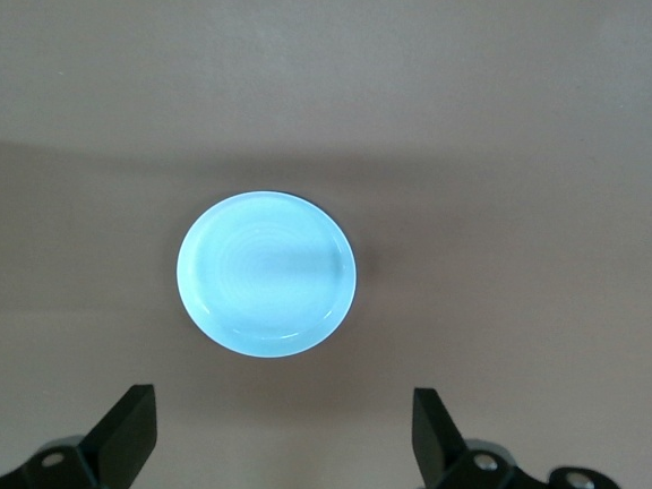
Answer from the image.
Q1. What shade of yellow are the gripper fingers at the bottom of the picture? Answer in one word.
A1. Black

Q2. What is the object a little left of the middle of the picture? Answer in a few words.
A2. A light blue plate

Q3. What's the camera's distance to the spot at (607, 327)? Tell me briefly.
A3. Maybe 19.8 inches.

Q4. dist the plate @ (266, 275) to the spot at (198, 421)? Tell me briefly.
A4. About 8.3 inches apart.

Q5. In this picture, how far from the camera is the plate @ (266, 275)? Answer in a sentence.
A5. It's roughly 18.6 inches from the lens.

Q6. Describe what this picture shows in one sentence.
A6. A round, light blue plate sits on a plain greyish-beige surface, with two black gripper fingers visible in the bottom corners.

